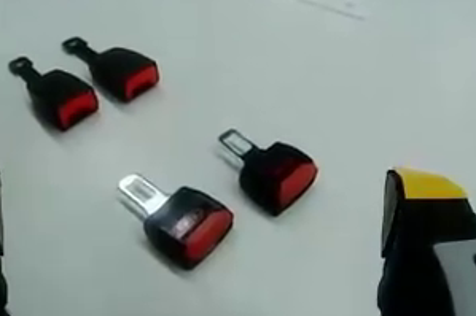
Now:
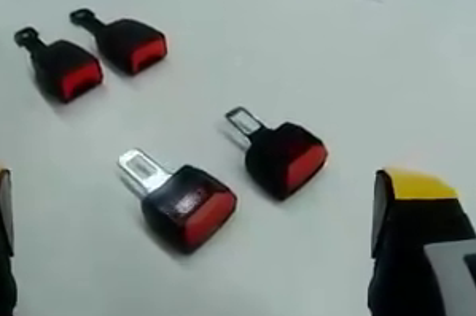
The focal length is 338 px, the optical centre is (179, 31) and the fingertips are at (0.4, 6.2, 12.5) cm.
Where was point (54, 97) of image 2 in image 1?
[52, 125]
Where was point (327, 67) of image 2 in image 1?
[314, 86]
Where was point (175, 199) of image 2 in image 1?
[175, 219]
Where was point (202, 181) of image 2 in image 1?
[200, 201]
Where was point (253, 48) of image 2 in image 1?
[242, 71]
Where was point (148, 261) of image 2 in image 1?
[151, 278]
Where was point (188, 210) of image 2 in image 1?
[188, 229]
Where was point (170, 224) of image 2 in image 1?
[171, 243]
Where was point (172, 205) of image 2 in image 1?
[173, 225]
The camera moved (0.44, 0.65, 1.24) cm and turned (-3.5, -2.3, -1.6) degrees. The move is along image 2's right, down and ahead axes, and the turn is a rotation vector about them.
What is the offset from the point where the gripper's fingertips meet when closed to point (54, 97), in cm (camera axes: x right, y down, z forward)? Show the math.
Same point in image 1: (52, 125)
Lens distortion: too large to triangulate
Depth ≈ 30.9 cm
Right of the camera ≈ -12.1 cm
Down from the camera ≈ 6.5 cm
From the fingertips = (right, down, depth) - fingertips = (-12.1, 6.5, 30.9) - (0.4, 6.2, 12.5) = (-12.5, 0.3, 18.4) cm
Between the fingers? no
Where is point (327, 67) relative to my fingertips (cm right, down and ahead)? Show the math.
Same point in image 1: (314, 86)
Lens distortion: too large to triangulate
Depth ≈ 33.8 cm
Right of the camera ≈ 15.9 cm
Down from the camera ≈ 3.9 cm
From the fingertips = (right, down, depth) - fingertips = (15.9, 3.9, 33.8) - (0.4, 6.2, 12.5) = (15.5, -2.3, 21.3) cm
Between the fingers? no
